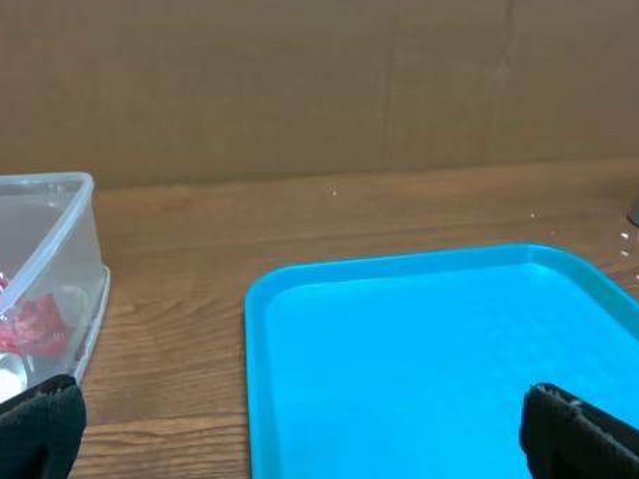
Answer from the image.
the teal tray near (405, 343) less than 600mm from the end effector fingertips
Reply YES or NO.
YES
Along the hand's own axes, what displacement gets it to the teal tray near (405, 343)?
right by 75mm / down by 148mm / forward by 202mm
